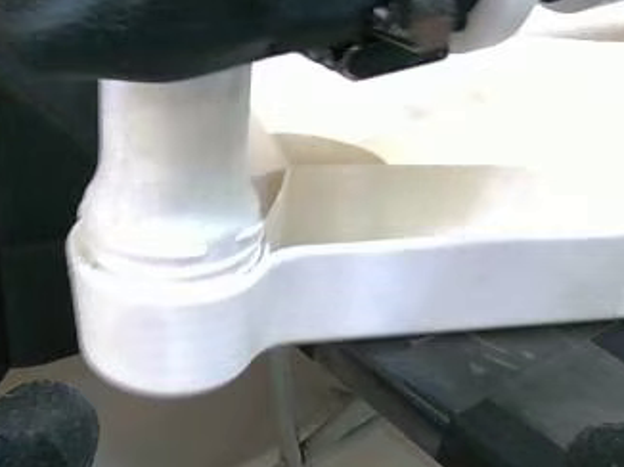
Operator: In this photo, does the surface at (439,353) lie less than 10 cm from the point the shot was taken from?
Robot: No
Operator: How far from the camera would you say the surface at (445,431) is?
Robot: I'd say 23.3 cm.
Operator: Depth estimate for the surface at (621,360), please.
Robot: The camera is 26.2 cm from the surface at (621,360).
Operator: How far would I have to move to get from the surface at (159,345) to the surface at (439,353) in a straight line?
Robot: 9.3 cm or so.
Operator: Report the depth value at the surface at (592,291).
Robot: The depth is 26.6 cm.
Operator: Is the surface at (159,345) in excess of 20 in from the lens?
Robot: No
